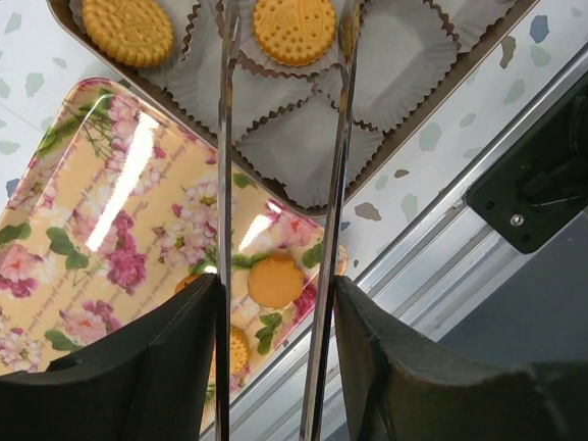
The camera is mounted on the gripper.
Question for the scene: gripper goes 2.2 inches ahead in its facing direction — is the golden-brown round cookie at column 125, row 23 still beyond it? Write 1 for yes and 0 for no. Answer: 1
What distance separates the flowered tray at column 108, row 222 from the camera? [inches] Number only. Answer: 11.0
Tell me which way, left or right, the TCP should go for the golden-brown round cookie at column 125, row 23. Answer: left
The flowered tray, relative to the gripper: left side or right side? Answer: left
